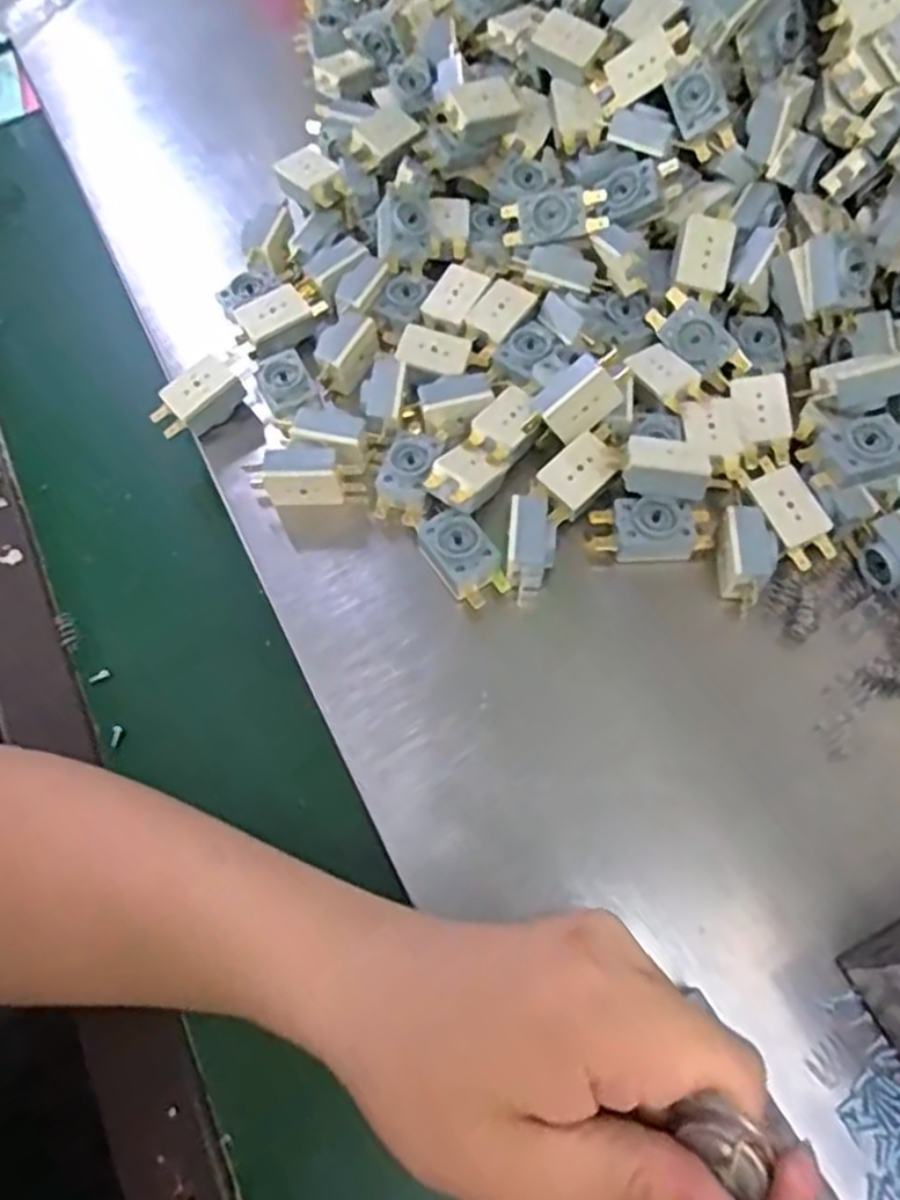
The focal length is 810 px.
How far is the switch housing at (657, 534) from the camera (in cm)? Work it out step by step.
Edges: (586, 537), (714, 536)
Physical size ≈ 6.2 cm
Size in the image = √((714 - 586)² + (537 - 536)²) = 128 px
Distance = focal length × physical size / size in the image = 810 × 6.2 / 128 = 39.2 cm
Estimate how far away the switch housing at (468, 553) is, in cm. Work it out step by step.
Edges: (437, 513), (503, 594)
Physical size ≈ 5.0 cm
Size in the image = √((503 - 437)² + (594 - 513)²) = 104 px
Distance = focal length × physical size / size in the image = 810 × 5.0 / 104 = 38.9 cm
